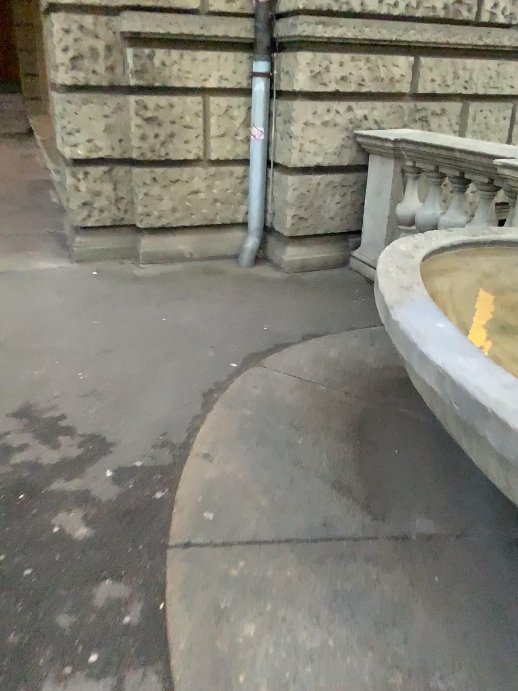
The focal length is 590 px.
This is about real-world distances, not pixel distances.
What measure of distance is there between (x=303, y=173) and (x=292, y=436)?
253cm

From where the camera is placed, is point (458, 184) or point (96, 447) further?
point (458, 184)

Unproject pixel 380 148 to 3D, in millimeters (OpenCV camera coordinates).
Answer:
(875, -1411, 4184)

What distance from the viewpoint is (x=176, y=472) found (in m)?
2.29

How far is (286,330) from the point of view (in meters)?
3.55

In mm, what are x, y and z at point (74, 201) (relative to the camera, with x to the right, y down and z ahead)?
(-1447, -1130, 4573)

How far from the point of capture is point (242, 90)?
4403mm

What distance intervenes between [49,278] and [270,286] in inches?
64.3

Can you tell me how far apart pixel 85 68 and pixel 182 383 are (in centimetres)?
265

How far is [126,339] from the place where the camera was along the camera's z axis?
339 centimetres

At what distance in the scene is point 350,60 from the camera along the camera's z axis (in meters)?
4.21

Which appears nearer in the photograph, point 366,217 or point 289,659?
point 289,659

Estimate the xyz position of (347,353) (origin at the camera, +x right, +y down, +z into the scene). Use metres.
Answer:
(0.50, 0.04, 3.29)

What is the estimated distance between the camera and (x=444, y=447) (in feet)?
8.14

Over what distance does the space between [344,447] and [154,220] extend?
2.91 meters

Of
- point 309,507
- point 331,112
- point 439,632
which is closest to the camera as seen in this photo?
point 439,632

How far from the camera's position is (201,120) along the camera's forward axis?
4452 mm

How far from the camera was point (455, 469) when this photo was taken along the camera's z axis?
2330 mm

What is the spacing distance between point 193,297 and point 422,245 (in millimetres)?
1903

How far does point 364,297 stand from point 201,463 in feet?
7.34

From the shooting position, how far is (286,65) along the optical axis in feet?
13.7

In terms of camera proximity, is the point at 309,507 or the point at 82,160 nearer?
the point at 309,507

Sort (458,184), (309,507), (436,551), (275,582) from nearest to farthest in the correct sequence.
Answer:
(275,582), (436,551), (309,507), (458,184)
